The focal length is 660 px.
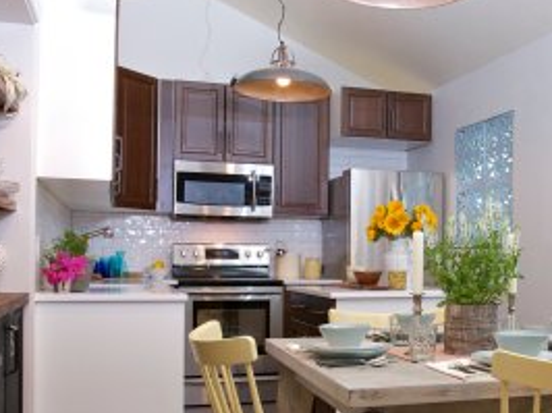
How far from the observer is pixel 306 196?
5.35 metres

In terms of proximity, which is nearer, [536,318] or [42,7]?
[42,7]

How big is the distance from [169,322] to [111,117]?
3.12 feet

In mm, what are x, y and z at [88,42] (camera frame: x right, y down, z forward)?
(-799, -703, 3132)

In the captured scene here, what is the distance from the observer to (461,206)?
15.8 ft

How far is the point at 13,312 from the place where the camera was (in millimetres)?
2493

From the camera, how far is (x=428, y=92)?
17.9 feet

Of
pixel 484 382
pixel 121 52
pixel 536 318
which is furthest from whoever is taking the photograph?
pixel 121 52

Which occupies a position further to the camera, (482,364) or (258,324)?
(258,324)

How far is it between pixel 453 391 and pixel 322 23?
4.19 meters

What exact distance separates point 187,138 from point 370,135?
1.40 m

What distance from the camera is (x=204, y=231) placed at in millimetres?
5475

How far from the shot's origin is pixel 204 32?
5.68m

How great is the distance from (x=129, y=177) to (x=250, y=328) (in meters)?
1.34

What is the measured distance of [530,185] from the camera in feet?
13.1

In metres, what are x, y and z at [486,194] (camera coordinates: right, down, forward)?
(1.47, -0.08, 4.50)

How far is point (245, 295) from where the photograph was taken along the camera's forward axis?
15.8ft

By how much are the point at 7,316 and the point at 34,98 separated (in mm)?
1003

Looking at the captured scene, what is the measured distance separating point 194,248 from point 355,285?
4.98ft

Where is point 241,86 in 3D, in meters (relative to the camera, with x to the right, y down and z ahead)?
(-0.17, -0.65, 3.81)

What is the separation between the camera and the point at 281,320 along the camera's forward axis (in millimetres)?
4841

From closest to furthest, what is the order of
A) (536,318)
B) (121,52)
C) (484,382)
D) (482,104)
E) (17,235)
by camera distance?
1. (484,382)
2. (17,235)
3. (536,318)
4. (482,104)
5. (121,52)

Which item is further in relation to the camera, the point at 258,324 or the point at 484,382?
the point at 258,324
